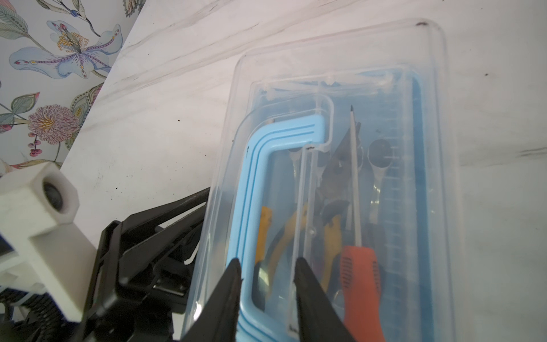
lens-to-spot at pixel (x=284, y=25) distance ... 0.320 meters.
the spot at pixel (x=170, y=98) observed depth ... 0.377 meters.
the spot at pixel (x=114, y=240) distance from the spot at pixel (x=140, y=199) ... 0.210 meters.
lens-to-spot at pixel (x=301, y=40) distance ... 0.298 meters.
